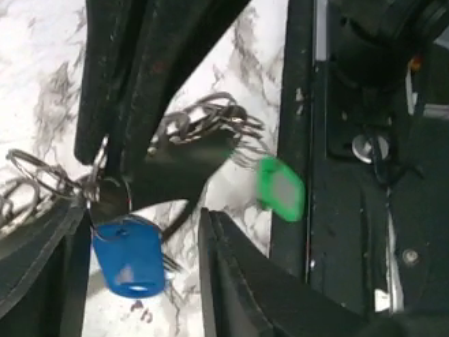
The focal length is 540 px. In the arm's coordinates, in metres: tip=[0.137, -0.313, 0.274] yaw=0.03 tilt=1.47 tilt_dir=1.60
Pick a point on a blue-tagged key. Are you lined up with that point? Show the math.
Blue-tagged key: pixel (128, 250)
Where the gripper would land if lowered straight down: (149, 252)
Offset right in the image ≈ -0.007 m
Offset up in the image ≈ 0.000 m
Image right, in the arm's axes = (cos(yaw), sin(yaw)) = (cos(0.03), sin(0.03)) = (1.000, 0.030)
Image up, in the arm's axes = (-sin(yaw), cos(yaw)) = (-0.030, 1.000)
Move = offset right × image right + offset up × image up = -0.007 × (1.000, 0.030) + 0.000 × (-0.030, 1.000) = (-0.007, 0.000) m
Target = tip + move = (0.137, -0.313) + (-0.007, 0.000) = (0.130, -0.313) m
Distance to move = √((-0.007)² + 0.000²) = 0.007 m
Lined up (within 0.02 m)? 0.007 < 0.02, so yes
